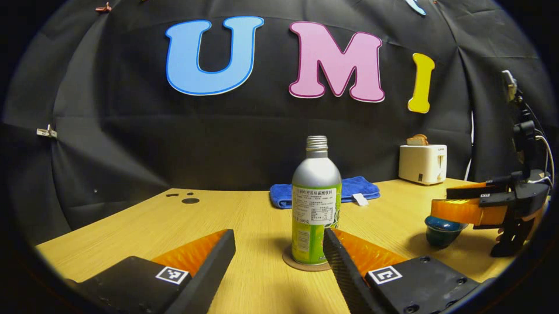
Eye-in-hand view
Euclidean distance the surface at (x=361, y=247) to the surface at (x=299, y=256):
14 centimetres.
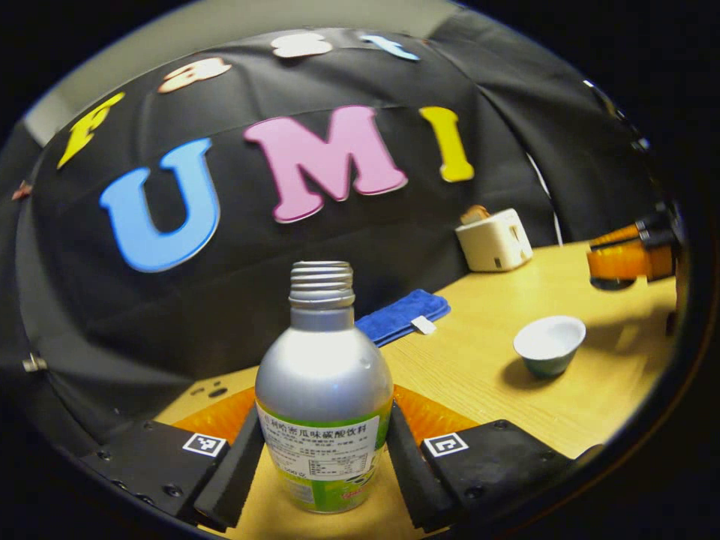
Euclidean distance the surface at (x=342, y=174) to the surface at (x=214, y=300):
46 centimetres.
